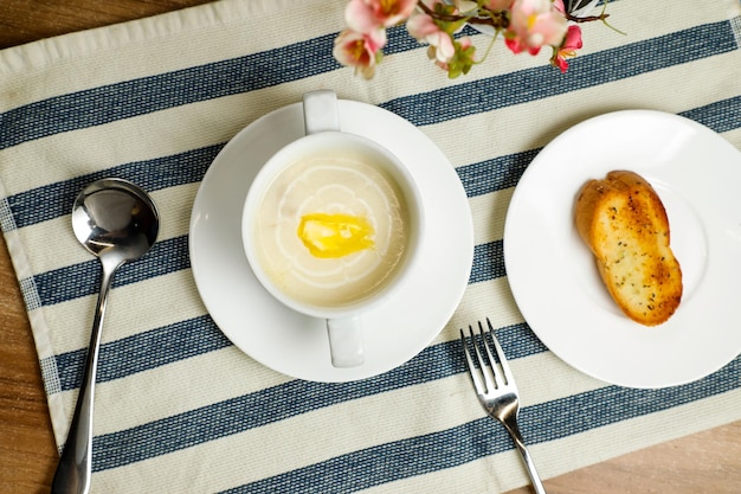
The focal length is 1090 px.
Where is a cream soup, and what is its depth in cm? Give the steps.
Pixel: (332, 229)
Endpoints: (278, 287), (385, 172)
Size in pixels = sqrt((385 - 278)^2 + (287 - 172)^2) = 157 px
Actual size: about 8.8 cm
Depth = focal length * actual size / size in pixels = 1090 * 8.8 / 157 = 61.1 cm
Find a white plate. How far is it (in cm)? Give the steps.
Pixel: (303, 332)
Endpoints: (192, 256), (471, 249)
Size in pixels = sqrt((471 - 192)^2 + (256 - 249)^2) = 279 px
Actual size: about 16.5 cm
Depth = focal length * actual size / size in pixels = 1090 * 16.5 / 279 = 64.5 cm
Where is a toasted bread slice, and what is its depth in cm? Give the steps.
Pixel: (631, 245)
Endpoints: (605, 178), (661, 322)
Size in pixels = sqrt((661 - 605)^2 + (322 - 178)^2) = 155 px
Actual size: about 9.3 cm
Depth = focal length * actual size / size in pixels = 1090 * 9.3 / 155 = 65.4 cm
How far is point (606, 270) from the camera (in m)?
0.653
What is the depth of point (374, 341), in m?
0.644
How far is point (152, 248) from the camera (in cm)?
66.0
